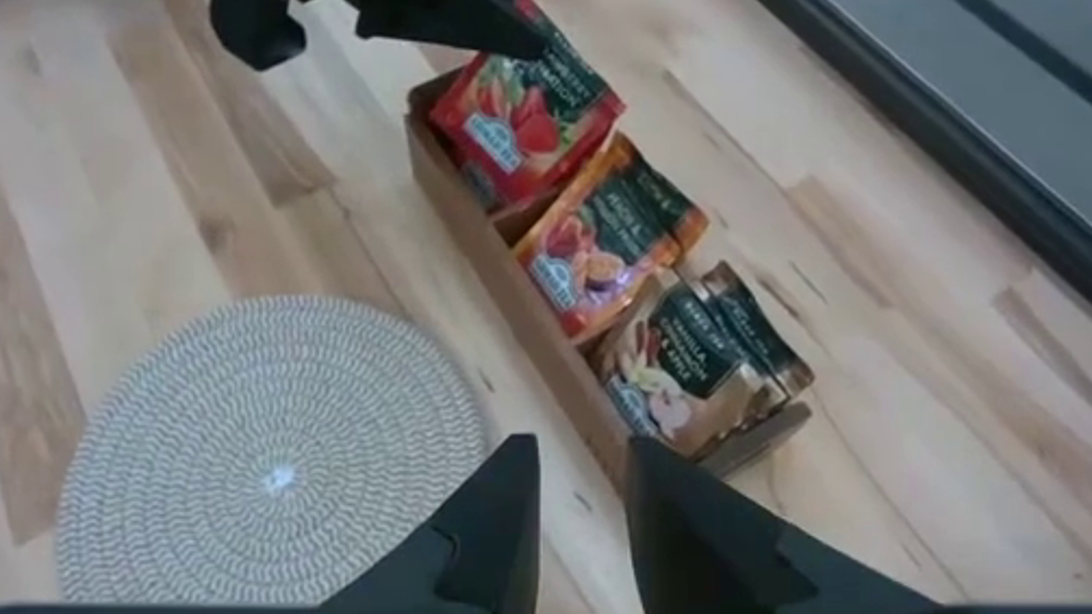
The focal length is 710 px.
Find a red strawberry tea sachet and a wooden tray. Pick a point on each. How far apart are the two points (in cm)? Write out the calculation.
Red strawberry tea sachet: pixel (524, 113), depth ≈ 33.7 cm
Wooden tray: pixel (563, 367), depth ≈ 33.2 cm
Offset in the image plane ≈ 12.3 cm
Depth offset = 33.7 − 33.2 = 0.5 cm
Distance = √(offset in the image plane² + depth offset²) = √(12.3² + 0.5²) = 12.3 cm
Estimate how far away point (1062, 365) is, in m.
0.368
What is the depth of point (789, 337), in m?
0.374
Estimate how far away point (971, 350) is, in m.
0.371
